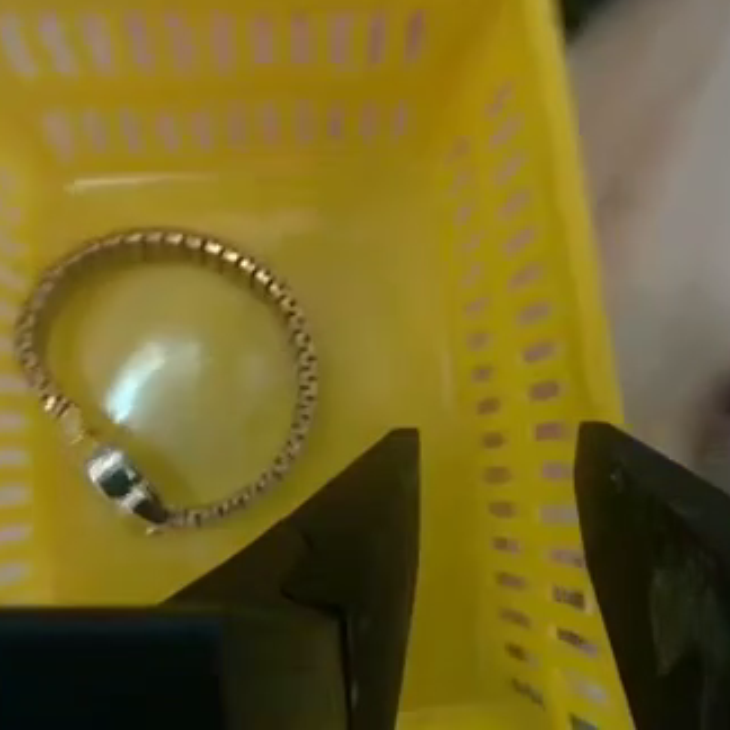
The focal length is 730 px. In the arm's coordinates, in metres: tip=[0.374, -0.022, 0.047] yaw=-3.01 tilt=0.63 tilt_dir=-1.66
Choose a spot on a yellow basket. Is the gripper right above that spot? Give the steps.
Yellow basket: pixel (307, 86)
Where the gripper would land: (447, 481)
Offset right in the picture ≈ -0.033 m
Offset up in the picture ≈ 0.075 m
Picture right, in the arm's axes = (cos(yaw), sin(yaw)) = (cos(-3.01), sin(-3.01)) = (-0.991, -0.131)
Picture up, in the arm's axes = (-sin(yaw), cos(yaw)) = (0.131, -0.991)
Move = offset right · picture right + offset up · picture up = -0.033 · (-0.991, -0.131) + 0.075 · (0.131, -0.991) = (0.043, -0.070) m
Target = tip + move = (0.374, -0.022) + (0.043, -0.070) = (0.417, -0.092) m
Distance to move = √(0.043² + (-0.070)²) = 0.082 m
Lined up (within 0.02 m)? 0.082 ≥ 0.02, so no
